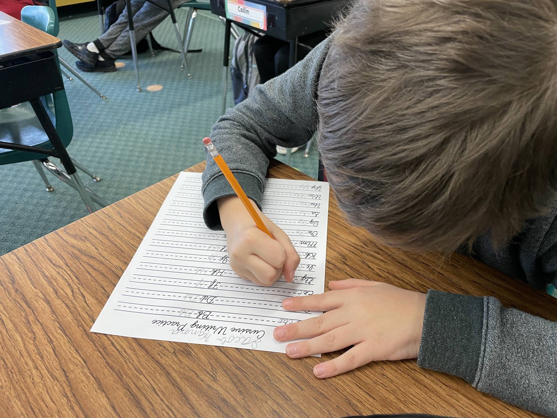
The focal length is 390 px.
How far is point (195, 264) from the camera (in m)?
0.500
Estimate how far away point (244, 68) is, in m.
1.938
